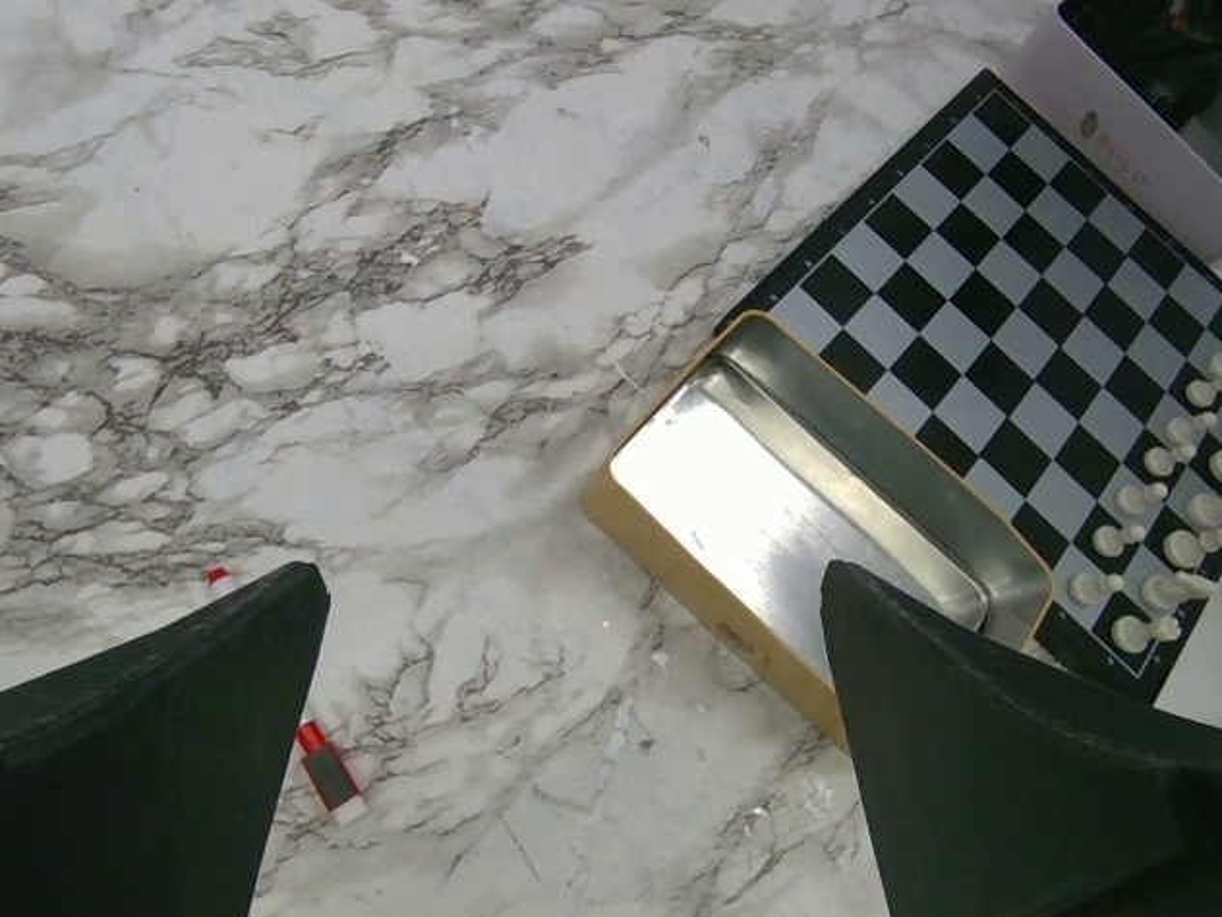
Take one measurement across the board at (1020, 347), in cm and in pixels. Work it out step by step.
Physical size ≈ 24.8 cm
Endpoints: (863, 186), (1182, 512)
Apparent size = √((1182 − 863)² + (512 − 186)²) = 456 px
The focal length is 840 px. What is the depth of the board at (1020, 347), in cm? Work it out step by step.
Depth = focal length × physical size / apparent size = 840 × 24.8 / 456 = 45.7 cm
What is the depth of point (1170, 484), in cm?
45.2
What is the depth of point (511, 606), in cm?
36.2
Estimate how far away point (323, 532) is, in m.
0.353
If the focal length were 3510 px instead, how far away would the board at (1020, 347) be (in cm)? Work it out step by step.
Depth = focal length × physical size / apparent size = 3510 × 24.8 / 456 = 190.9 cm
